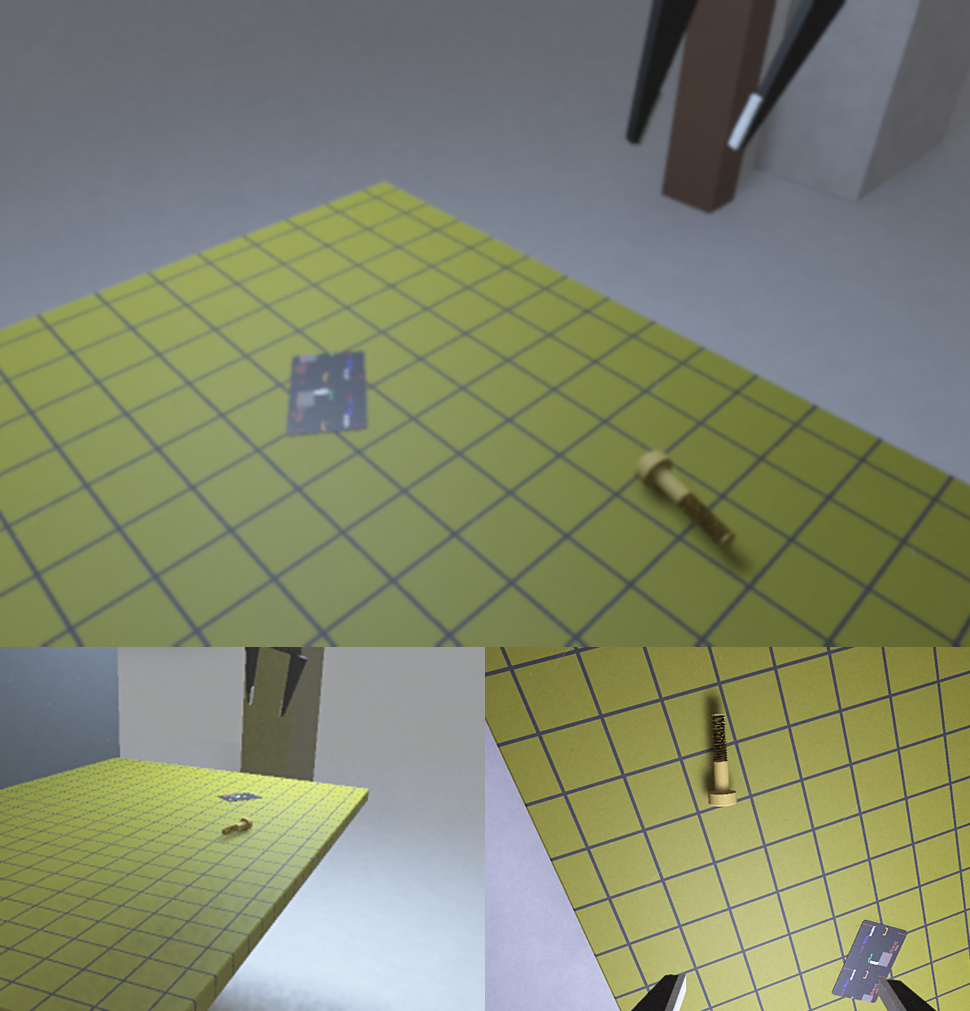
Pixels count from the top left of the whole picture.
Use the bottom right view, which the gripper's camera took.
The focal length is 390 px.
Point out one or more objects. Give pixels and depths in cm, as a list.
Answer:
- bolt (720, 767): 30.5 cm
- card (869, 960): 39.2 cm

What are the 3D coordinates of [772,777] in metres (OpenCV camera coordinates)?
(0.038, -0.043, 0.331)

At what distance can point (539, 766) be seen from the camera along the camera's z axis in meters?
0.30

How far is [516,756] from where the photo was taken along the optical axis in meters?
0.30

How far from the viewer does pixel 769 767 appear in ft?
1.08

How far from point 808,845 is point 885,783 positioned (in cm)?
8.9

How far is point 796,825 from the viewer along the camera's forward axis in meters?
0.34

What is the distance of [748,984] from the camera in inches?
14.86

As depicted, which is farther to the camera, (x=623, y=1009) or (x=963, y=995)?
(x=963, y=995)

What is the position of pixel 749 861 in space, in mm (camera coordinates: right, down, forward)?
(20, 29, 347)

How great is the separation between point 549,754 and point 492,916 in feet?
2.64

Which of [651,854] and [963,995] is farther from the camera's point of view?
[963,995]

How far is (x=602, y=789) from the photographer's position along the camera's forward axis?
0.31 m

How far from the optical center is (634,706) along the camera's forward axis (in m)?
0.30

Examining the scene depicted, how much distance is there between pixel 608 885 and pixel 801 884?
16.8cm

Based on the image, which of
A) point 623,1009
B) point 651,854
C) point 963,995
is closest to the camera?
point 651,854

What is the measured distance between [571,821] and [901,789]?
0.932ft

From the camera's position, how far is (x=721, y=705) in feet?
1.02
